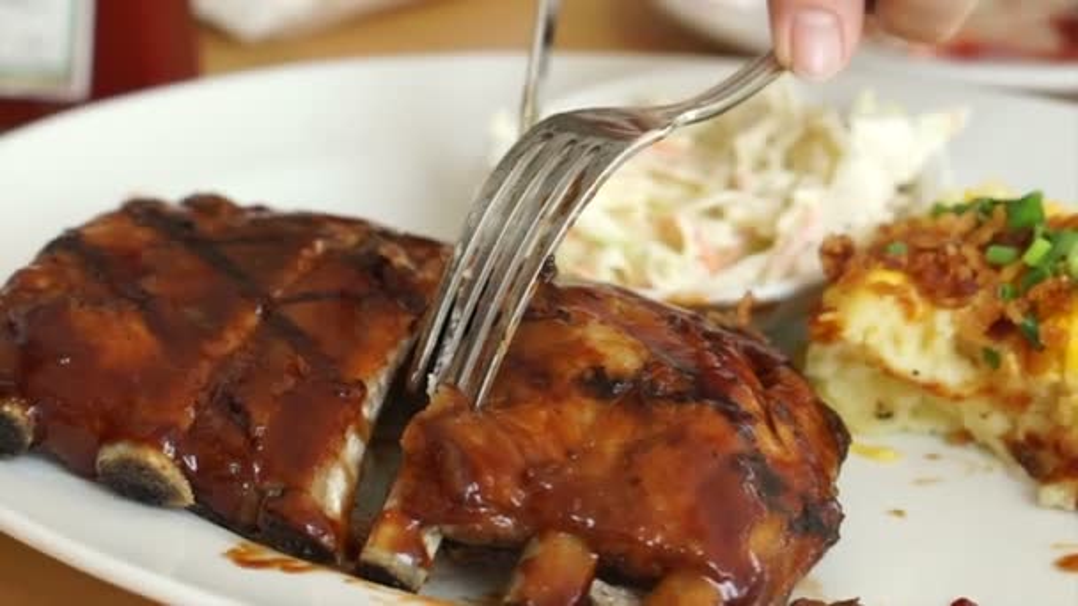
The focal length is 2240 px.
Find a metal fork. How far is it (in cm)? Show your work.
Location: (539, 224)
Opposite edges: (412, 387), (766, 54)
Apparent span = sqrt((766 - 412)**2 + (387 - 54)**2) = 486 px
Actual span ~ 11.5 cm
Depth = focal length * actual span / apparent span = 2240 * 11.5 / 486 = 53.0 cm
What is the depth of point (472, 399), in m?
0.513
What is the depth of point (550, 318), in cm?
53.2
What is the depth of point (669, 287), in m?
0.629
